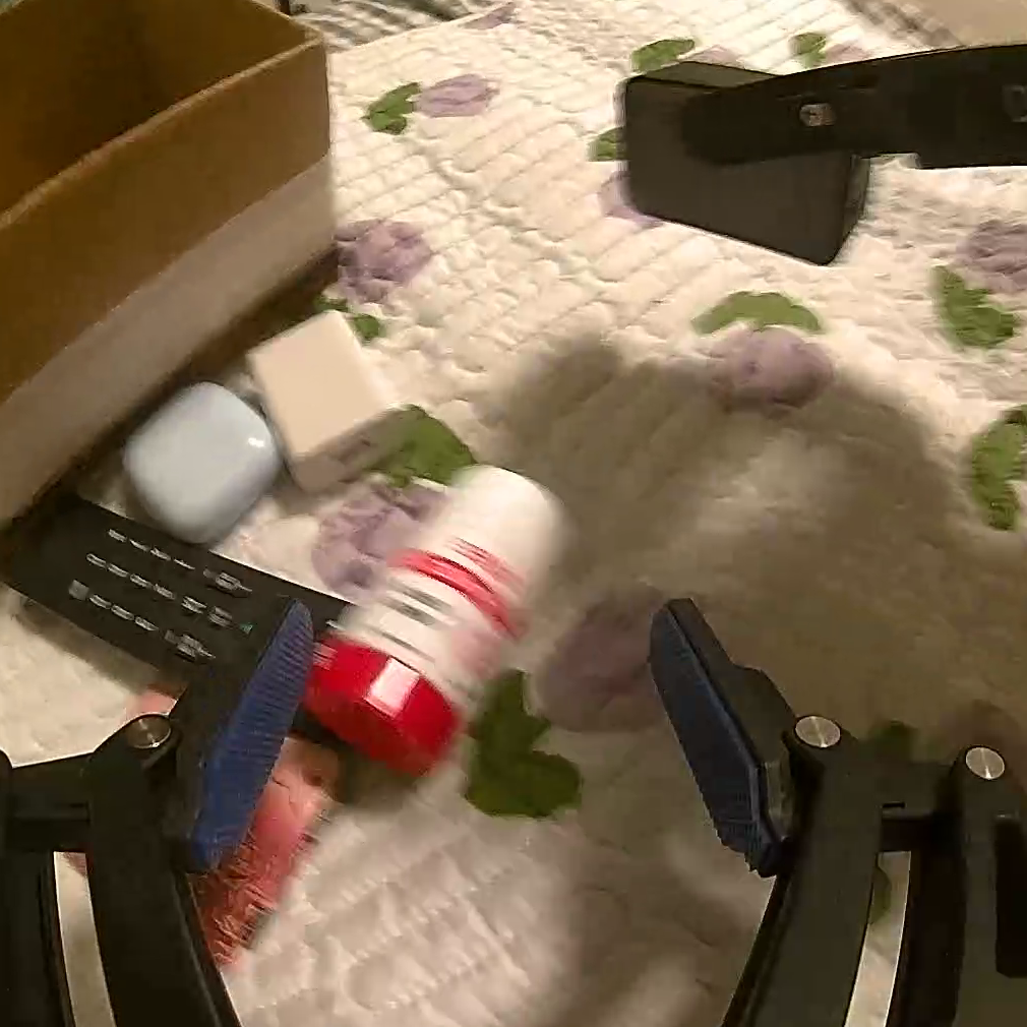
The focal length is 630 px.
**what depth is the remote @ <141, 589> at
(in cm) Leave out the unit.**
16.4

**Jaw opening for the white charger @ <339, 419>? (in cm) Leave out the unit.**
3.8

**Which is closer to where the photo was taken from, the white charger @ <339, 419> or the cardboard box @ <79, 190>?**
cardboard box

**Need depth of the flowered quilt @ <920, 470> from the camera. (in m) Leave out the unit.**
0.166

